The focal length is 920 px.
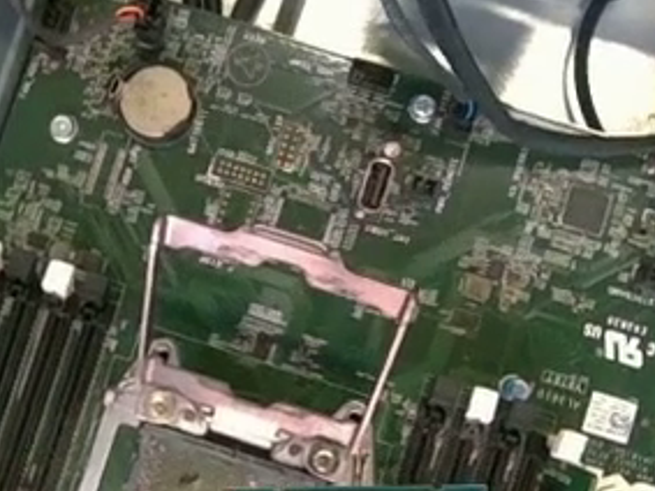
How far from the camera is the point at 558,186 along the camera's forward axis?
0.257 metres

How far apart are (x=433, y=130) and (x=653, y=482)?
114 mm

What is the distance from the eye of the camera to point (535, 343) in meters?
0.253

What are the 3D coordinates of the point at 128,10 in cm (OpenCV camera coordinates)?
(-5.2, -6.1, 24.1)

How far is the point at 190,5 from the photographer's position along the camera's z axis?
0.890ft

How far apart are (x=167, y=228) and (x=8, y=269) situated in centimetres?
5.7

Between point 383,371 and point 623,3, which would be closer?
point 383,371

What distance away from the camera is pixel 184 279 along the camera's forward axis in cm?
25.4

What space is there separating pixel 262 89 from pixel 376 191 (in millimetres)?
45

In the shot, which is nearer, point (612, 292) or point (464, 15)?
point (612, 292)

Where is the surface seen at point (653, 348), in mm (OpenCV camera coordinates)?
(90, 28, 253)

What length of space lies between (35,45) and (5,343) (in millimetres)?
84

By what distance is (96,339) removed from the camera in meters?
0.249

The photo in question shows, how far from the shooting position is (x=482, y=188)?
0.257 metres

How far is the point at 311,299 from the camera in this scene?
0.254 meters

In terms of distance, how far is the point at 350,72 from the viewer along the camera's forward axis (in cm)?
25.8

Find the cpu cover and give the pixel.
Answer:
(297, 260)
